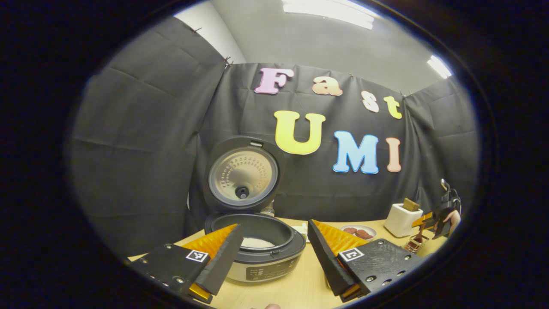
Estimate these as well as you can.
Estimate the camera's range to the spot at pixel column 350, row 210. ~82.6cm
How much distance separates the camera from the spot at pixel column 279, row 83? ~99.1cm
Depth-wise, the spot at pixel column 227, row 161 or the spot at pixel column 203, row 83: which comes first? The spot at pixel column 227, row 161
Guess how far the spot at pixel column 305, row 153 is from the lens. ~87.9cm
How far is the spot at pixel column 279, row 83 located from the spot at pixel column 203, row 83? ~63.6cm
